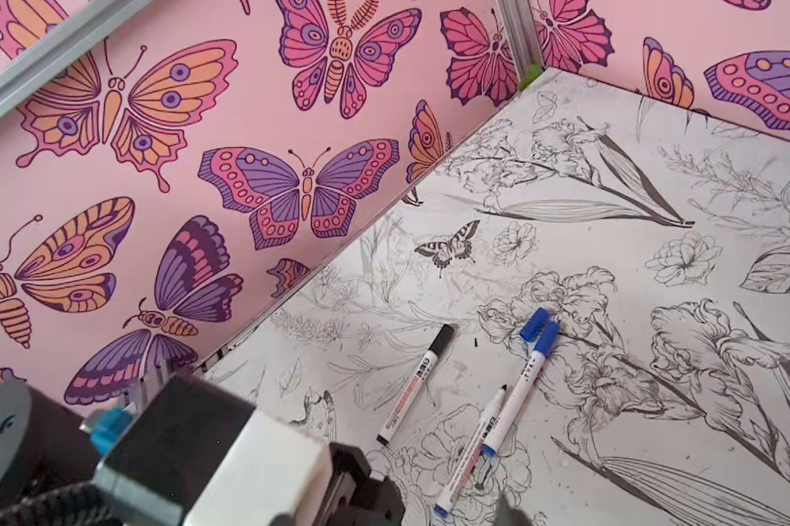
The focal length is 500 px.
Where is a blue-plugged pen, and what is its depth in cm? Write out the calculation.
Location: (546, 340)
Edge pixels: (487, 457), (555, 321)
Span in the image = sqrt((555 - 487)^2 + (457 - 321)^2) = 152 px
Physical span ≈ 14.0 cm
Distance = focal length * physical span / span in the image = 500 * 14.0 / 152 = 46.1 cm
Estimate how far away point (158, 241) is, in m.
0.676
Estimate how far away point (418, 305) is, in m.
0.603
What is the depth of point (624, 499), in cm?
39.0
